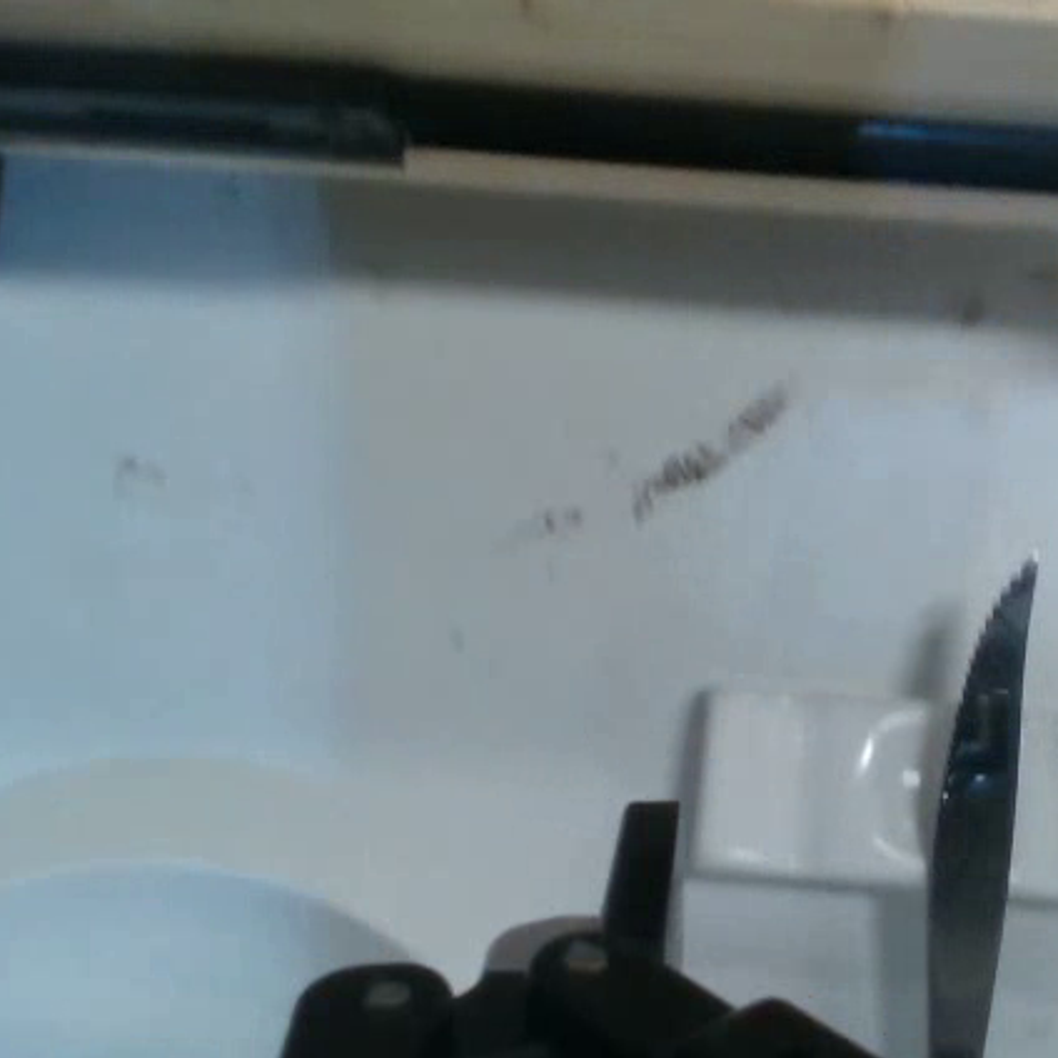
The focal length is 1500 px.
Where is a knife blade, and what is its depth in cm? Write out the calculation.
Location: (979, 797)
Endpoints: (935, 820), (1015, 828)
Apparent size = sqrt((1015 - 935)**2 + (828 - 820)**2) = 80 px
Physical size ~ 1.8 cm
Distance = focal length * physical size / apparent size = 1500 * 1.8 / 80 = 33.8 cm
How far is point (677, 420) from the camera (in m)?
0.365
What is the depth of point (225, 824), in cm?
34.4
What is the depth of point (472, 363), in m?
0.363
